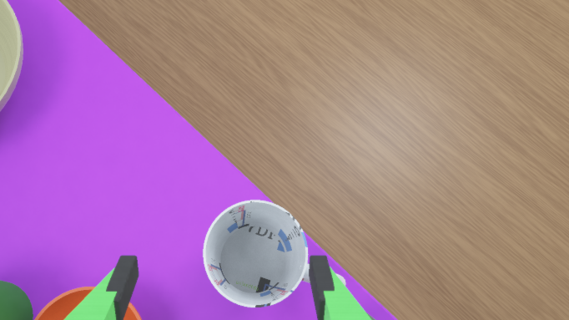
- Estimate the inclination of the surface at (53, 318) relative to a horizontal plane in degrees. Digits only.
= 62
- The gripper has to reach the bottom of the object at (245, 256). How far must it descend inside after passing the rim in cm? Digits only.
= 8.4
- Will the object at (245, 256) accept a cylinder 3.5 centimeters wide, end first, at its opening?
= yes
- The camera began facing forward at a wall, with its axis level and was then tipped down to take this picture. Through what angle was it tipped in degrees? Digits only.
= 74
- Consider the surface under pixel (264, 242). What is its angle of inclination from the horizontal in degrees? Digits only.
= 0
